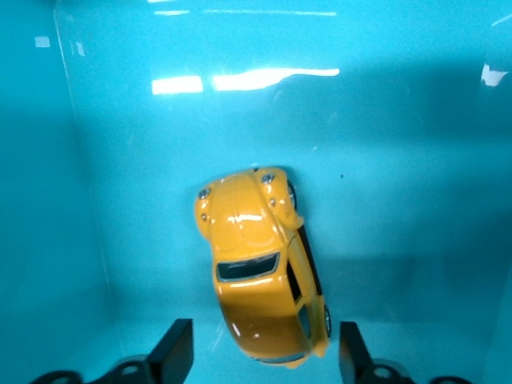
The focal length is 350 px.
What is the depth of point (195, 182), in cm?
16.8
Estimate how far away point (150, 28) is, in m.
0.145
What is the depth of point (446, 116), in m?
0.141
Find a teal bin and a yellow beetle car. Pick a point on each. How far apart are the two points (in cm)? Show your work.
Teal bin: at (412, 118), depth ~ 14.3 cm
Yellow beetle car: at (265, 280), depth ~ 14.4 cm
Difference in the image plane ~ 9.1 cm
Depth difference = 14.4 - 14.3 = 0.1 cm
Total distance = sqrt(difference in the image plane**2 + depth difference**2) = sqrt(9.1**2 + 0.1**2) = 9.1 cm
